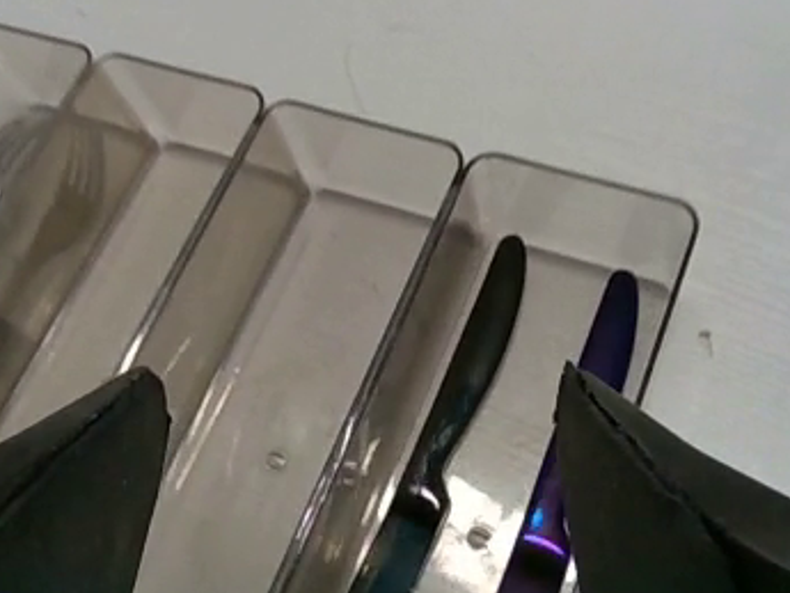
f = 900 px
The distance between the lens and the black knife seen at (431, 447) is 320 millimetres.
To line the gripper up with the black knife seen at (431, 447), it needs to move 18 millimetres right.
